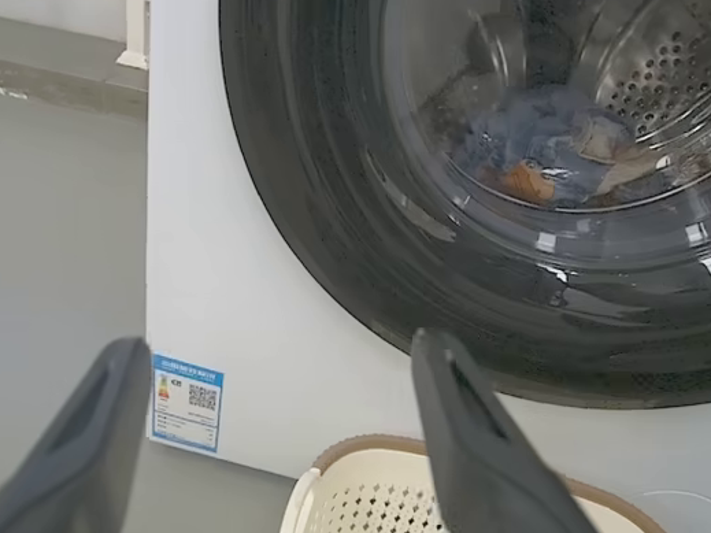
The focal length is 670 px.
[request] Let me know the depth of pixel <200, 103>.
A. 43 centimeters
B. 22 centimeters
C. 11 centimeters
[reply] A
[request] Report the depth value at the steel drum located at <700, 58>.
A. 42 centimeters
B. 21 centimeters
[reply] A
[request] How far off is pixel <223, 482> from whoever took this picture?
A. 191 centimeters
B. 91 centimeters
C. 63 centimeters
D. 132 centimeters
[reply] C
[request] Does the camera see pixel <92, 322> from a shorter distance than pixel <559, 221>?
A. No
B. Yes
[reply] A
[request] Which has the lower depth value, pixel <366, 247> or pixel <18, 352>?
A. pixel <18, 352>
B. pixel <366, 247>
[reply] B
[request] At what distance from the camera does pixel <344, 62> appear?
A. 23 centimeters
B. 71 centimeters
C. 40 centimeters
[reply] C
[request] Estimate the distance that separates the steel drum located at <700, 58> and pixel <92, 322>.
A. 66 centimeters
B. 32 centimeters
[reply] A
